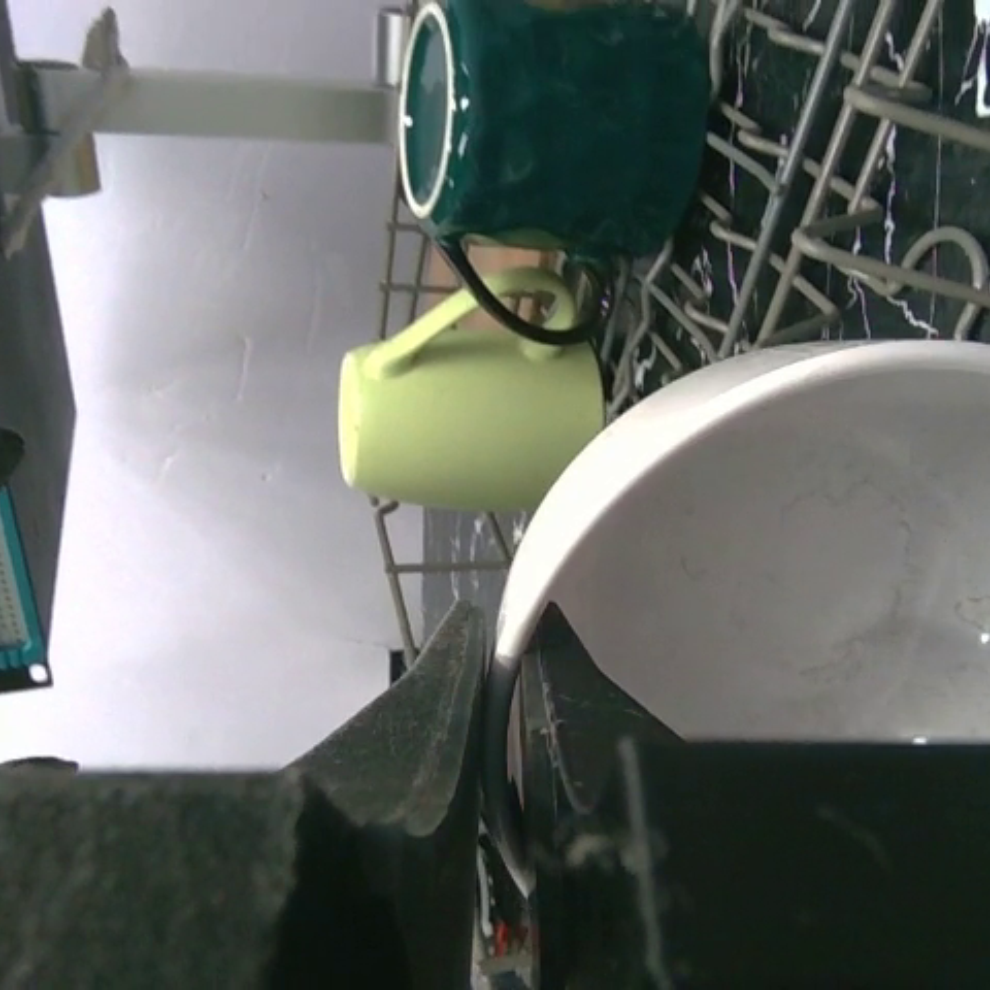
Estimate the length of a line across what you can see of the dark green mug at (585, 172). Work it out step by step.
Real span ≈ 10.5 cm
Edge pixels: (401, 172), (698, 172)
Span in the image = 698 - 401 = 297 px
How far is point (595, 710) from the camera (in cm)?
9.5
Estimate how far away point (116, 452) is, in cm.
74.0
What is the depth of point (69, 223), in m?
0.689
